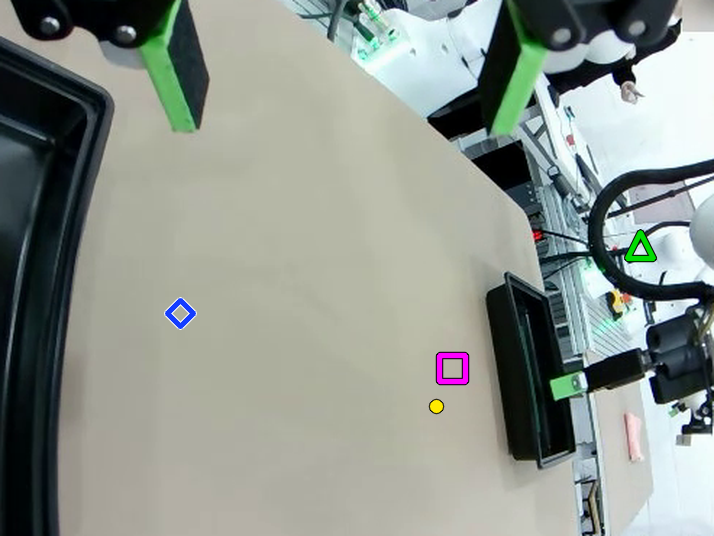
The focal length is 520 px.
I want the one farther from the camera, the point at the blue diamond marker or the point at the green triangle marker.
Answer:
The point at the green triangle marker.
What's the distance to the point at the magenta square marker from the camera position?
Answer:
40.3 cm.
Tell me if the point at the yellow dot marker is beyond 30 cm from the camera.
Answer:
Yes.
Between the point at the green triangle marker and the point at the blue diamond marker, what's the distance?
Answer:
164.2 cm.
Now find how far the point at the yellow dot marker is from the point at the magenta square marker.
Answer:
4.5 cm.
